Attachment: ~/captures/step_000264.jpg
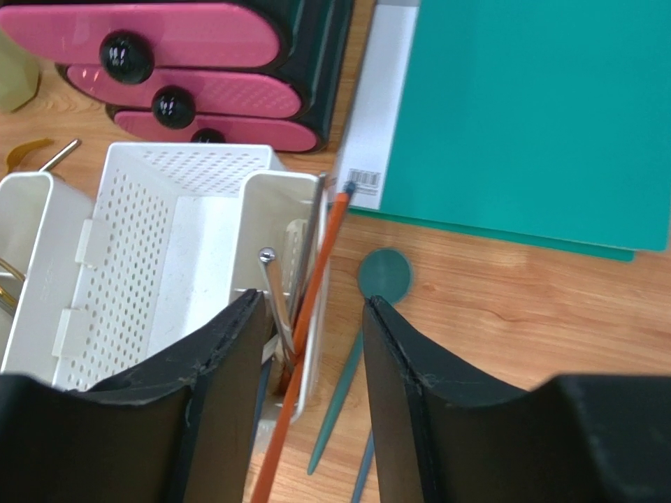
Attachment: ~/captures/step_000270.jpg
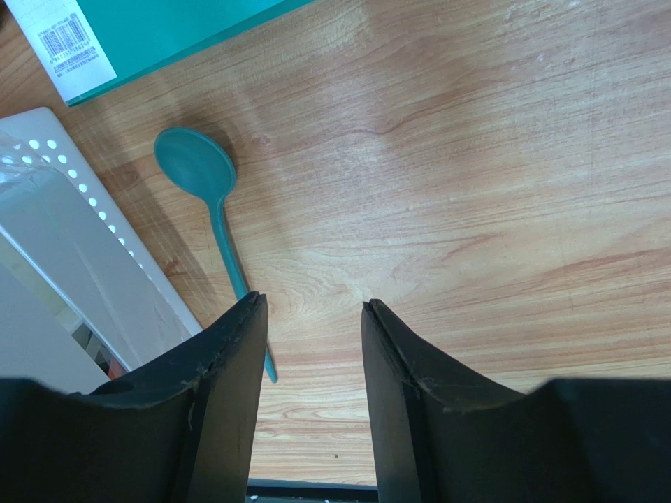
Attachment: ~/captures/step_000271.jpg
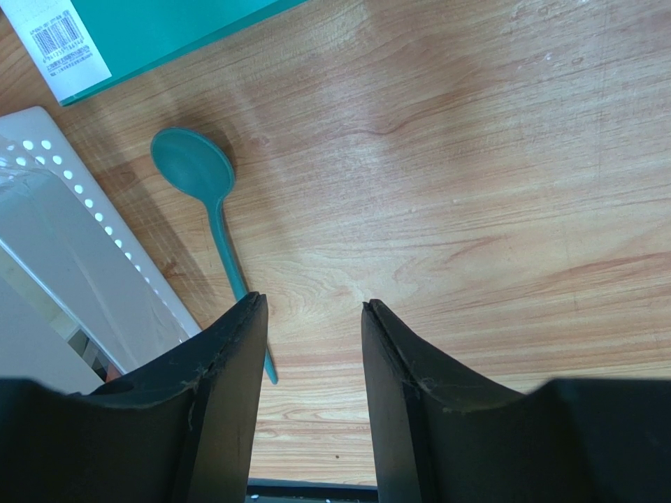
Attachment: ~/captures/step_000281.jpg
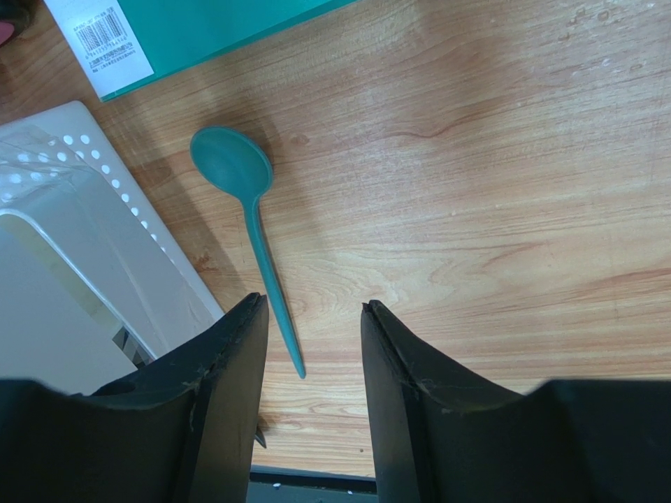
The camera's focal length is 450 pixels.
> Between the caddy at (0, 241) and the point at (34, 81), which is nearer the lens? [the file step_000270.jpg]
the caddy at (0, 241)
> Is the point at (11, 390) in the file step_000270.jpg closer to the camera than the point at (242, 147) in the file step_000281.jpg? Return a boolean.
true
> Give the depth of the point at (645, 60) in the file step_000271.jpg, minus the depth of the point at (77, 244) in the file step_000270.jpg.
-0.04 metres
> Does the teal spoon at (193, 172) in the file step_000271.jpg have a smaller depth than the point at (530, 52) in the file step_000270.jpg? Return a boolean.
false
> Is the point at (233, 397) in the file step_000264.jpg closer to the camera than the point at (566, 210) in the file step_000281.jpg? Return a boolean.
true
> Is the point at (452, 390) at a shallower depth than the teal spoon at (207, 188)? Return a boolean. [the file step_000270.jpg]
true
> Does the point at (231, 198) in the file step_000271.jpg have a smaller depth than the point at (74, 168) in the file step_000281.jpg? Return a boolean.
false
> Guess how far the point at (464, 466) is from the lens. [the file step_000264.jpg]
0.05 metres
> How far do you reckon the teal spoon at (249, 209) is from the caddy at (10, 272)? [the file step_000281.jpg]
0.11 metres
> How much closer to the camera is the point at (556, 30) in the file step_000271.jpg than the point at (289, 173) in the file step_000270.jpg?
0.06 metres
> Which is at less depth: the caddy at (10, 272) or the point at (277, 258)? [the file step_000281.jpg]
the caddy at (10, 272)
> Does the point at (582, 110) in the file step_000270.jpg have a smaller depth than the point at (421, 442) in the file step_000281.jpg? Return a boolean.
false
